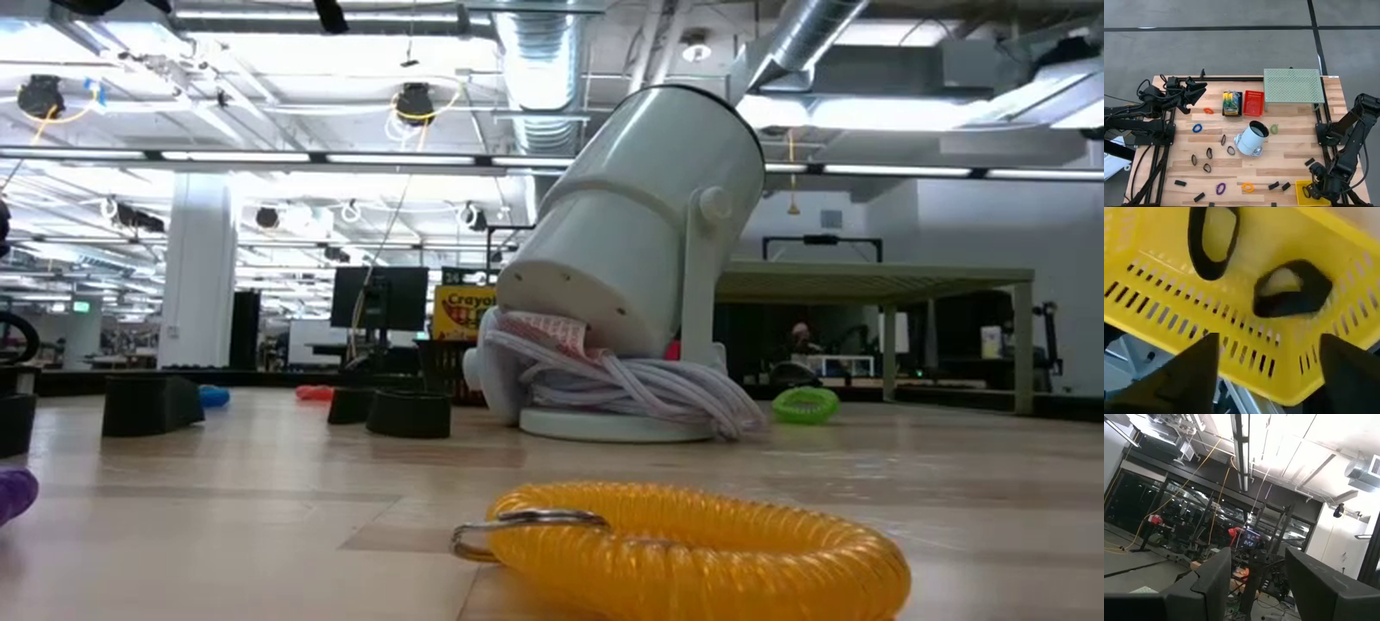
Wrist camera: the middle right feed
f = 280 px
How far must the fingertips go to be at the yellow basket located at (1123, 304)? Use a full sentence.
The distance separating the yellow basket located at (1123, 304) from the fingertips is 10.0 cm.

